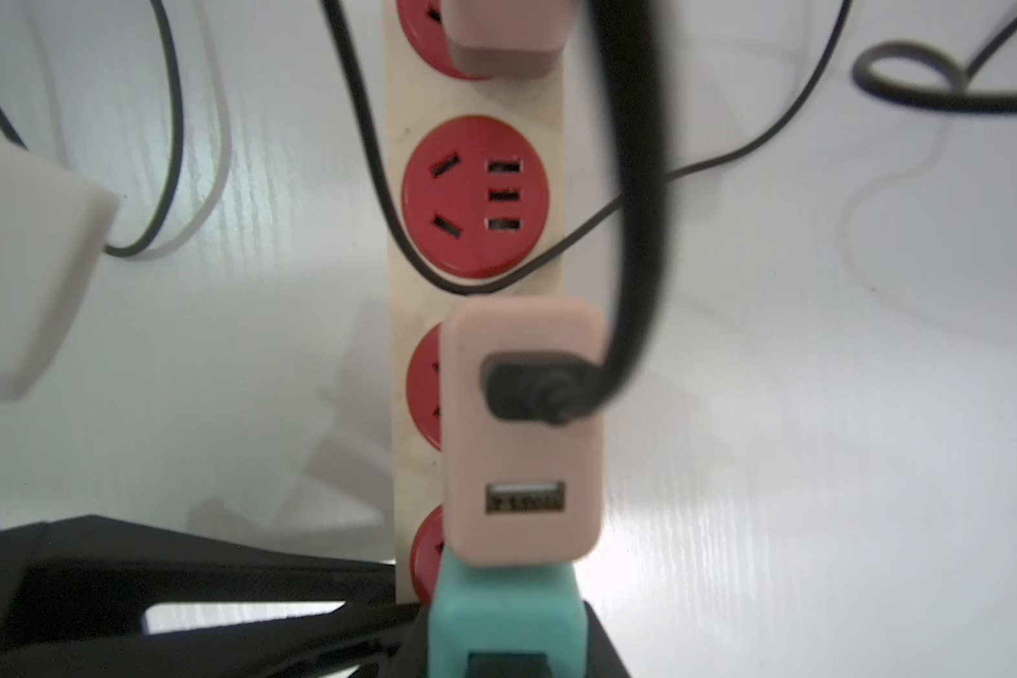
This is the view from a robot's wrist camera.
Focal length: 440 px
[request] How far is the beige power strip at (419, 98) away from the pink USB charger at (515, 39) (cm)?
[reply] 2.2 centimeters.
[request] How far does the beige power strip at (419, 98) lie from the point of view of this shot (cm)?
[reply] 8.6 centimeters.
